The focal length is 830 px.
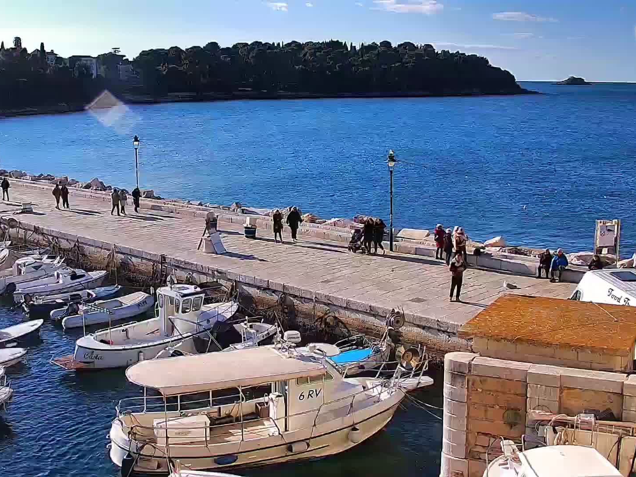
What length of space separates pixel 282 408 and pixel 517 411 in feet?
19.6

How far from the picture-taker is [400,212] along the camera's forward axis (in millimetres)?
55268

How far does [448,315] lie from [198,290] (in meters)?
6.47

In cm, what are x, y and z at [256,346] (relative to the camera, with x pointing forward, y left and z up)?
(1888, 140, -245)

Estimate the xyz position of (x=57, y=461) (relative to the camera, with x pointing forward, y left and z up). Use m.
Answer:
(15.86, 4.95, -4.23)

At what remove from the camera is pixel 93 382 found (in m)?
19.6

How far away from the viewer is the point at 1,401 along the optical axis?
1763 centimetres

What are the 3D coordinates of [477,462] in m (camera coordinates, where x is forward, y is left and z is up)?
(10.81, -2.08, -2.92)

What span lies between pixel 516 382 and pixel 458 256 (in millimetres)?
9710

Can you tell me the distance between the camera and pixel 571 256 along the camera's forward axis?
27.0 meters

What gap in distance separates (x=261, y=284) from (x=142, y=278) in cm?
569

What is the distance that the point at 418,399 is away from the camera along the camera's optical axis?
1813 cm

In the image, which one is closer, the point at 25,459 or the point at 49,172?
the point at 25,459

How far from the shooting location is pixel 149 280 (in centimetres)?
2690

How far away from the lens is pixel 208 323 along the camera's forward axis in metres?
21.5

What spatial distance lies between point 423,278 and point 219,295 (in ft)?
19.3

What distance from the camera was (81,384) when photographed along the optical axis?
64.1 feet

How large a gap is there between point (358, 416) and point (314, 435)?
3.23 ft

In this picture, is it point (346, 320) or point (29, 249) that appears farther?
point (29, 249)

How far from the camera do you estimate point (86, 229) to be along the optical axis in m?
31.3

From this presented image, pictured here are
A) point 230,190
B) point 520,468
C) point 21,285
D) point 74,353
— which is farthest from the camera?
point 230,190

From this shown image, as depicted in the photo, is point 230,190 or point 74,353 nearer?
point 74,353

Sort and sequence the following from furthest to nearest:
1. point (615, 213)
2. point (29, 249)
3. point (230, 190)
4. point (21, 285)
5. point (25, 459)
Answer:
point (230, 190), point (615, 213), point (29, 249), point (21, 285), point (25, 459)
